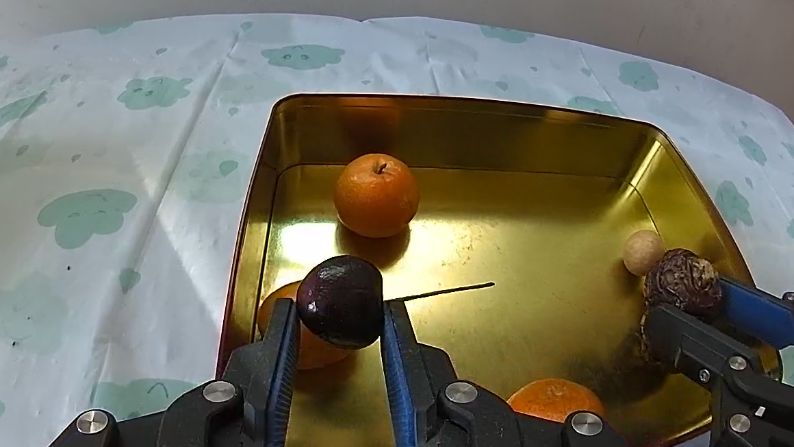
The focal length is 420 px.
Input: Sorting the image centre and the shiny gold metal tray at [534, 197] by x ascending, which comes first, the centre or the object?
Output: the centre
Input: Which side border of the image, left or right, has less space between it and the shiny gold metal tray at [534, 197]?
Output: right
